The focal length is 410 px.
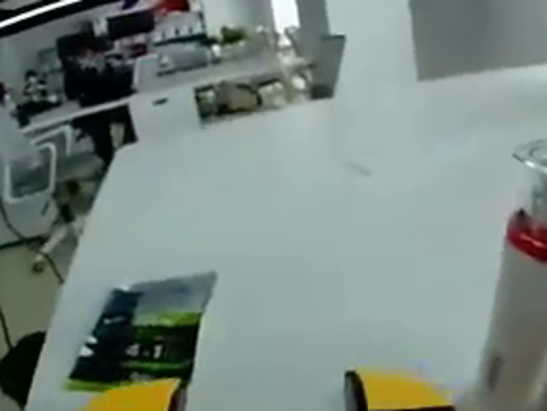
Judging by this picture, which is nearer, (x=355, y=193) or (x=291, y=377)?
(x=291, y=377)

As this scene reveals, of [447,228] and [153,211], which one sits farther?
[153,211]

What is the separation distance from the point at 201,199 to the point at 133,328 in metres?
0.30

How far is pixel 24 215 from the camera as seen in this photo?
7.453 feet

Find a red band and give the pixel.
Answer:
(544,240)

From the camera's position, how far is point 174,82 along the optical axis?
2.71m

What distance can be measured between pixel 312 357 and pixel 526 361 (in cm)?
15.9

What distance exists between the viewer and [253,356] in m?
0.31

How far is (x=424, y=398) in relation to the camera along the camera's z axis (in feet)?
0.28

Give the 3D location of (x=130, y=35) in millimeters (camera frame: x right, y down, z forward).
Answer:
(-1676, -1989, 4301)

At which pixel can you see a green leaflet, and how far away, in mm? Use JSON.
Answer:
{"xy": [139, 330], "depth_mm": 351}

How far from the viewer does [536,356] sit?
0.19 meters

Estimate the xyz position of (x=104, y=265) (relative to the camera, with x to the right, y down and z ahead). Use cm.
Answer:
(-21.2, 7.7, 48.2)

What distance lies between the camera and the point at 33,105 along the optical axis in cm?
277.2

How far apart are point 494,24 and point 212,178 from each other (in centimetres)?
290.7

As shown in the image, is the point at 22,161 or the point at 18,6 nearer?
the point at 22,161

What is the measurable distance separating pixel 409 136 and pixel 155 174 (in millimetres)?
505

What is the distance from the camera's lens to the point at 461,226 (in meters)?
0.43

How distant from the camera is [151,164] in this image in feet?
2.83
